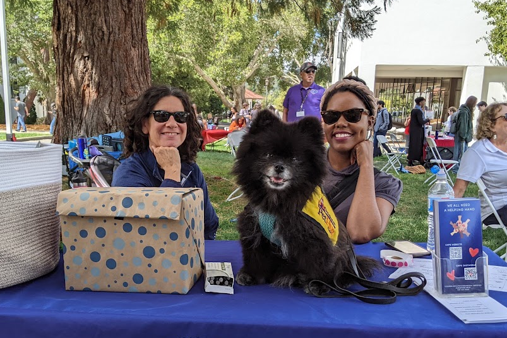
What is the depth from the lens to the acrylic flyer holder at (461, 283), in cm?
151.0
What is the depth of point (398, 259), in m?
1.895
